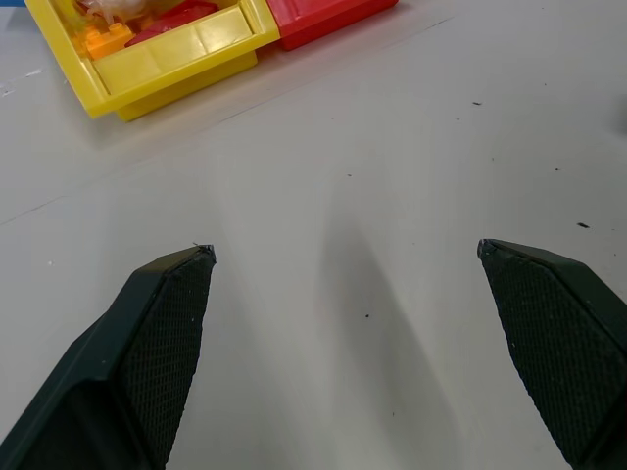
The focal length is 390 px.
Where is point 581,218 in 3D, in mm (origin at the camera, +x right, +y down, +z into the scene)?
(108, -7, 155)

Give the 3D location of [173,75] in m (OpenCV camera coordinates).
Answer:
(-0.076, -0.087, 0.209)

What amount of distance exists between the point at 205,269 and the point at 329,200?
0.09 m

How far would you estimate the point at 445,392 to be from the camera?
4.73 inches

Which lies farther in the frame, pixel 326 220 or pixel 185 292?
pixel 326 220

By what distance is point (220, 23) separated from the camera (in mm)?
214

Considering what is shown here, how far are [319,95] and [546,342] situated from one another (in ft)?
0.64

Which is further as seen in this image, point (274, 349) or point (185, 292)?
point (274, 349)

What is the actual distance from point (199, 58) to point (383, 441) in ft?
0.67

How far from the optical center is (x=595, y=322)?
0.06 metres

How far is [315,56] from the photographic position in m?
0.25

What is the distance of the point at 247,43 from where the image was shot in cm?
21.9

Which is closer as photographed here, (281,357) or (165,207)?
(281,357)

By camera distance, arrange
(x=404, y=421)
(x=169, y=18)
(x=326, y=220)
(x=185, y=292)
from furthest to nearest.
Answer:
1. (x=169, y=18)
2. (x=326, y=220)
3. (x=404, y=421)
4. (x=185, y=292)

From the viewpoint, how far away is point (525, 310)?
82 mm

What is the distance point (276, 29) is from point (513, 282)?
19.9cm

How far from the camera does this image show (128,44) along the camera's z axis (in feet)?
0.71

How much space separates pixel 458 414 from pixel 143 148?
0.659 ft

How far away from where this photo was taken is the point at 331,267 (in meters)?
0.15

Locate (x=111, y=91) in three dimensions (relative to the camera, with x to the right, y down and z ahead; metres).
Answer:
(-0.105, -0.075, 0.199)

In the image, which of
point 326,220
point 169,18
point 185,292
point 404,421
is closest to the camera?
point 185,292

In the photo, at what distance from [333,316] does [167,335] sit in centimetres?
7.9

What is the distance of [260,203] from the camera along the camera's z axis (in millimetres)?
183
